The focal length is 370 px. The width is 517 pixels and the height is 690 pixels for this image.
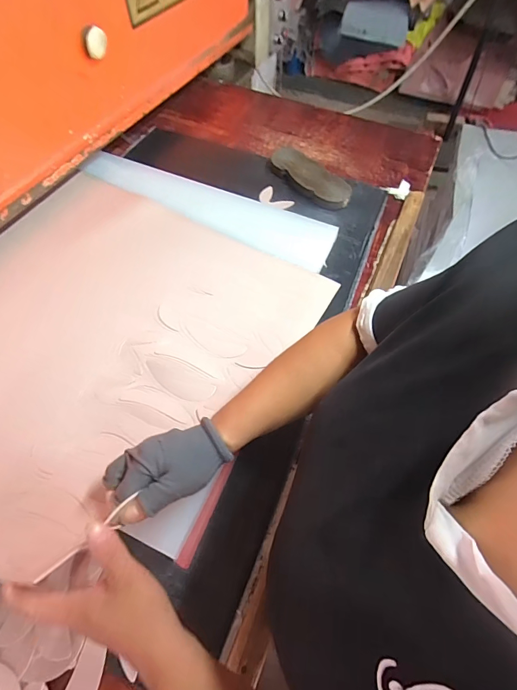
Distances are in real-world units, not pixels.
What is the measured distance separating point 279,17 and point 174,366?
3.998 feet

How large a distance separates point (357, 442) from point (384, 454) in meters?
0.023

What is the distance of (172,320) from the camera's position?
1.838 feet

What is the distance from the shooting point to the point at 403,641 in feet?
0.566

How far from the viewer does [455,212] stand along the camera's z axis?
3.657 ft

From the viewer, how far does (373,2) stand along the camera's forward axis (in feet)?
6.384

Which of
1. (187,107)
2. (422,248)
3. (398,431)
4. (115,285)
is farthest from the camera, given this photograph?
(422,248)

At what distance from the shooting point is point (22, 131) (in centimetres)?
61.2

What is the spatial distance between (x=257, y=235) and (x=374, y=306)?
41.6 centimetres

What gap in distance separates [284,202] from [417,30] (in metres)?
2.159

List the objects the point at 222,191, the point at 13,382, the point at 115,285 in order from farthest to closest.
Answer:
the point at 222,191
the point at 115,285
the point at 13,382

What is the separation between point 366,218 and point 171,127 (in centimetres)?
53.7

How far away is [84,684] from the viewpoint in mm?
360

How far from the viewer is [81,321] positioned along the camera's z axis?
560mm

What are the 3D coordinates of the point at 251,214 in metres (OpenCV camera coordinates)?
(-0.014, -0.251, 0.713)

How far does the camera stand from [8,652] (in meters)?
0.359

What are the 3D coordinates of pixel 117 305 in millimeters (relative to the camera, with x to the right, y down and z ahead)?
(-221, -61, 577)

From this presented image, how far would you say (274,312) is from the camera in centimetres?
57.8

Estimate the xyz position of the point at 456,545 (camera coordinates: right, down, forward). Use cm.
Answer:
(9.4, 9.5, 17.6)

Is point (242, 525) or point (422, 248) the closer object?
point (242, 525)

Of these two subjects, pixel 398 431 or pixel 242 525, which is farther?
pixel 242 525

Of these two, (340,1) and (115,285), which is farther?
(340,1)

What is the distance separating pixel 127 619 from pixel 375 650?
0.602 ft
